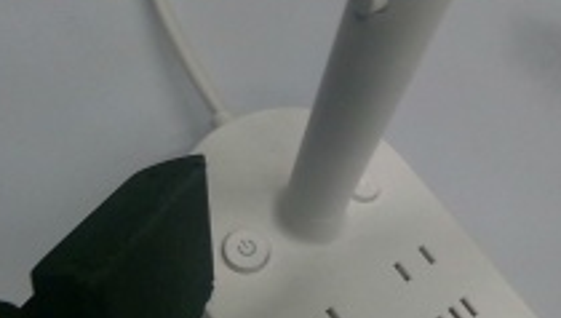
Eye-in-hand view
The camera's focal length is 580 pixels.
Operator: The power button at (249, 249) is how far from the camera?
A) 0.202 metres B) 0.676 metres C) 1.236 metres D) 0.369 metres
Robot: A) 0.202 metres
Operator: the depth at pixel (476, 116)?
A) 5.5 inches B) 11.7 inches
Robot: B) 11.7 inches
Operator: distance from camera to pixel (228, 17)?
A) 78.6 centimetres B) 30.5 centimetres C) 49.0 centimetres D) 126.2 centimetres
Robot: B) 30.5 centimetres
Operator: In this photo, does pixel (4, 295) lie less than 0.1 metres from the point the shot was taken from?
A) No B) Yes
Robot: A) No
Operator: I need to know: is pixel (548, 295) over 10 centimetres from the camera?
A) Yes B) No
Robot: A) Yes
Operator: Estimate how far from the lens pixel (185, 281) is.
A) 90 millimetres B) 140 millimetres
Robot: A) 90 millimetres
